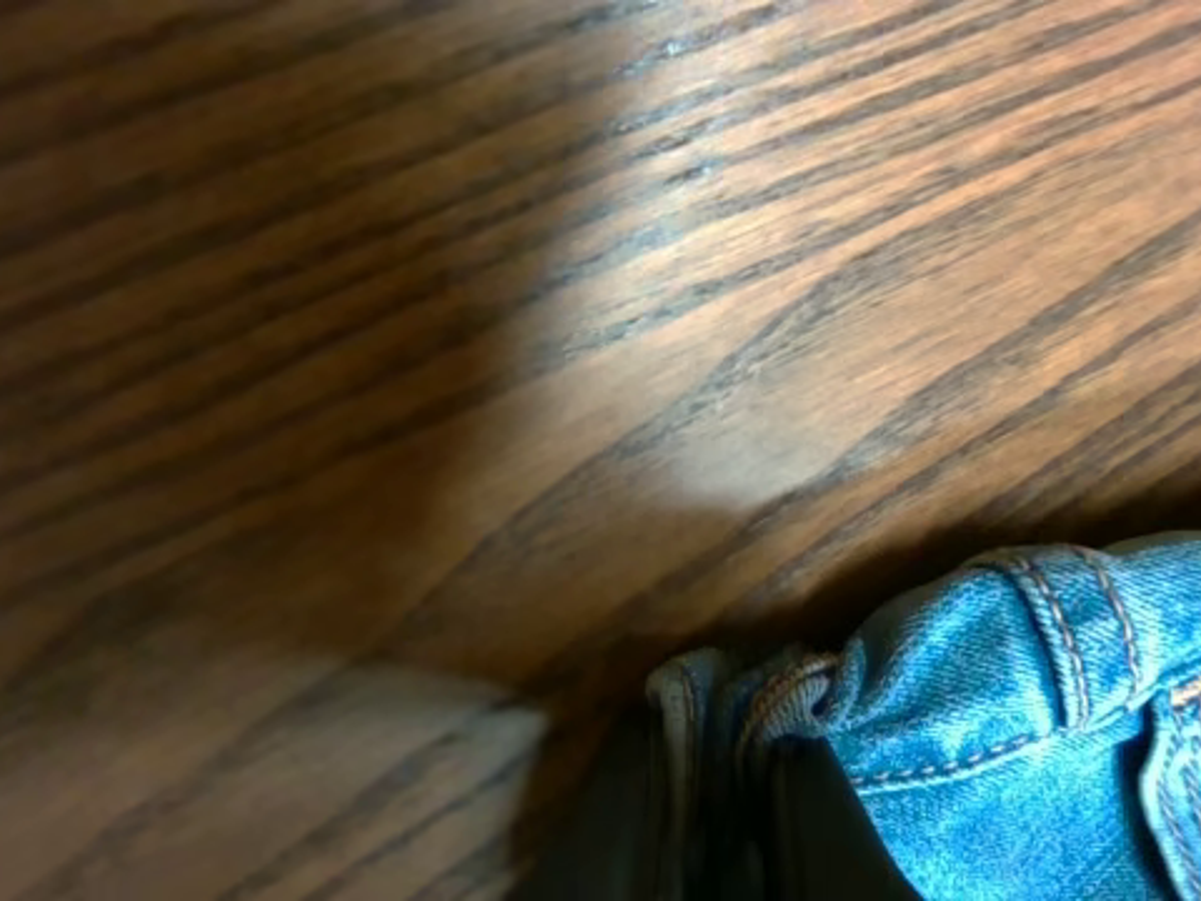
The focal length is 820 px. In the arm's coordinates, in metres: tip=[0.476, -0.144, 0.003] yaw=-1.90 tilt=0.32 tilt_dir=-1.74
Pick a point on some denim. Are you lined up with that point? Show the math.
Denim: at (1187, 714)
Spot straight below the gripper: (717, 740)
Offset right in the picture ≈ 0.066 m
Offset up in the picture ≈ -0.007 m (measured parallel to the ground, though from here the point appears above the landing spot)
Picture right, in the arm's axes = (cos(yaw), sin(yaw)) = (cos(-1.90), sin(-1.90)) = (-0.323, -0.946)
Picture up, in the arm's axes = (-sin(yaw), cos(yaw)) = (0.946, -0.323)
Move = offset right · picture right + offset up · picture up = 0.066 · (-0.323, -0.946) + (-0.007) · (0.946, -0.323) = (-0.028, -0.060) m
Goal = tip + move = (0.476, -0.144) + (-0.028, -0.060) = (0.448, -0.204) m
Distance to move = √((-0.028)² + (-0.060)²) = 0.066 m
Lined up (within 0.02 m)? 0.066 ≥ 0.02, so no
